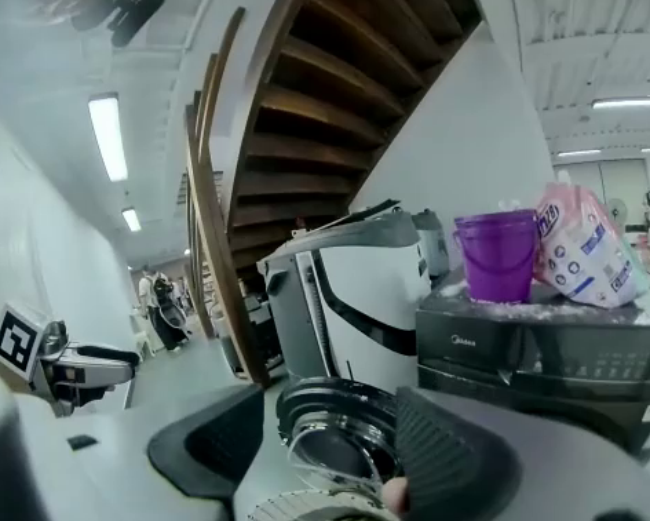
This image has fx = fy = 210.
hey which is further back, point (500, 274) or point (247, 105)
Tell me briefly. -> Ranking point (500, 274) and point (247, 105) by depth, the farther comes out as point (247, 105).
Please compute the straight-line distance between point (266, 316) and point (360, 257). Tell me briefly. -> The actual distance between point (266, 316) and point (360, 257) is close to 1457 mm.
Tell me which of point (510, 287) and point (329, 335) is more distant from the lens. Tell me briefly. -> When point (510, 287) and point (329, 335) are compared by camera distance, the farther is point (329, 335).
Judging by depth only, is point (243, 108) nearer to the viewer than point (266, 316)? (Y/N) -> Y
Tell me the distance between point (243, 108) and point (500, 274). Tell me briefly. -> Taking depth into account, point (243, 108) and point (500, 274) are 1243 mm apart.
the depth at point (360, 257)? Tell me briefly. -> Point (360, 257) appears at a camera distance of 640 mm.
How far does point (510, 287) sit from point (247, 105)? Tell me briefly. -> From point (247, 105) to point (510, 287) it is 1230 mm.
